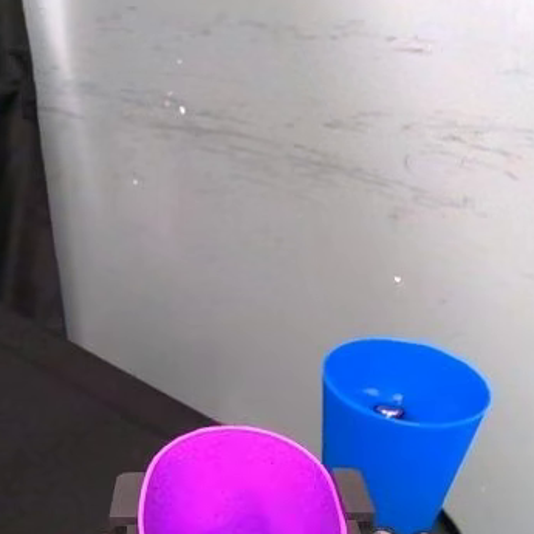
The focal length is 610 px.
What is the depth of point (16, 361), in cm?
56.4
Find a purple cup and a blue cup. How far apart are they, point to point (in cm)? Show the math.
Purple cup: at (243, 531), depth ≈ 17.0 cm
Blue cup: at (404, 406), depth ≈ 26.3 cm
Difference across the image ≈ 7.9 cm
Depth difference = 26.3 - 17.0 = 9.3 cm
Total distance = √(difference across the image² + depth difference²) = √(7.9² + 9.3²) = 12.2 cm
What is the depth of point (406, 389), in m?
0.262
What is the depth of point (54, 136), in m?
0.976
